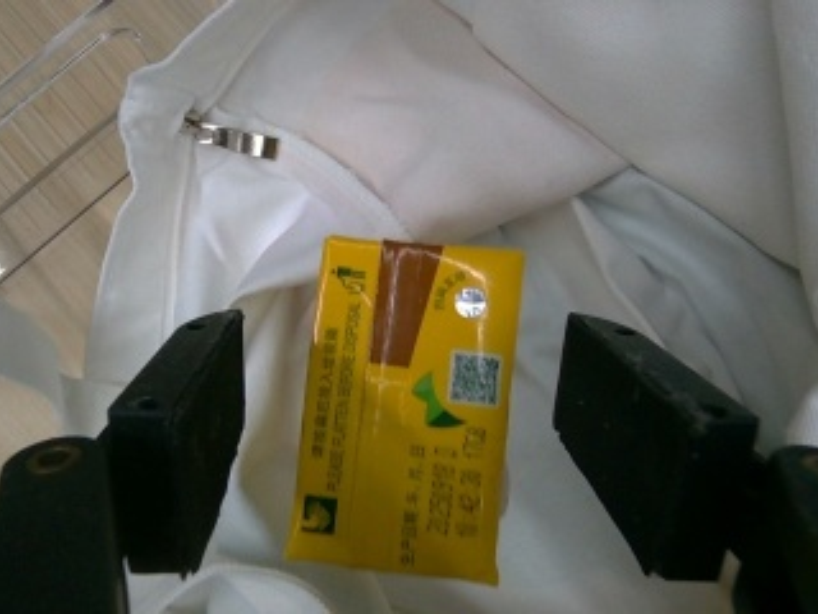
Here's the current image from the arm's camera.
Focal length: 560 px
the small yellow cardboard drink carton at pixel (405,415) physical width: 0.04 meters
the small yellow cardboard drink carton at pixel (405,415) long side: 0.06 meters
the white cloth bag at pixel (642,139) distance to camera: 0.17 meters
